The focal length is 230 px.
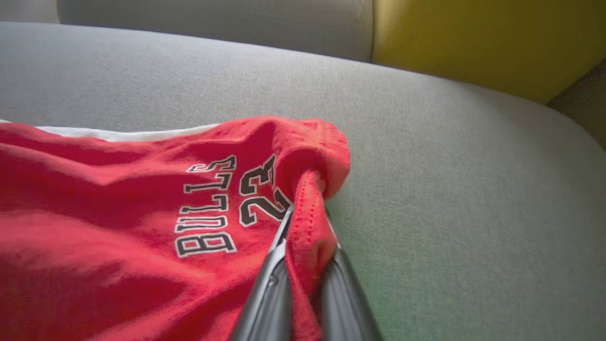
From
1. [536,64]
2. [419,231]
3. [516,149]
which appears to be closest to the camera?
[419,231]

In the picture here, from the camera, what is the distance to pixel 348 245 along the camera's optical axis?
0.163 m

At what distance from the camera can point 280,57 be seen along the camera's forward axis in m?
0.266

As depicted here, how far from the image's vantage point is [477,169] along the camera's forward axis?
0.656 ft

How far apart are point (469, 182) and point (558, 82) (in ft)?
1.013

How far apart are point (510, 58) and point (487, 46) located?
0.124 ft

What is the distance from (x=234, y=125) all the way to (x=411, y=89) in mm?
193

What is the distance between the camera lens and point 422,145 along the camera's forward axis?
20.9 cm

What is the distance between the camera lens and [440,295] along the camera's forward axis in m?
0.151

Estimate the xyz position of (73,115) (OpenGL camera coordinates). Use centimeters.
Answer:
(-21.8, 7.0, -21.2)

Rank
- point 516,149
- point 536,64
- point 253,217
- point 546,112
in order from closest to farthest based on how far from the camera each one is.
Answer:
point 253,217 → point 516,149 → point 546,112 → point 536,64

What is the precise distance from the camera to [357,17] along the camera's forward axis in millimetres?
372

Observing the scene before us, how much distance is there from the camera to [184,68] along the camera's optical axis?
0.251 m

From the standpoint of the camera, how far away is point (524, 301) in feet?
0.500

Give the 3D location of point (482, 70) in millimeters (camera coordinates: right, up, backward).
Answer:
(265, 176, -336)

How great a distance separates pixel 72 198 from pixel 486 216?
11.56 inches

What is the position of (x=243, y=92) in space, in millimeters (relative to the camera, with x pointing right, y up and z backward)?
(-61, 98, -233)

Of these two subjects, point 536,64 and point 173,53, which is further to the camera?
point 536,64

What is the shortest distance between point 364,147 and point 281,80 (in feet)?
0.384

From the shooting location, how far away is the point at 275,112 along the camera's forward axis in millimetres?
217

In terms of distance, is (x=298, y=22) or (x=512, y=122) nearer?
(x=512, y=122)

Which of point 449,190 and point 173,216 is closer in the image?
point 173,216

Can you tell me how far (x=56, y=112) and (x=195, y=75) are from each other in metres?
0.137
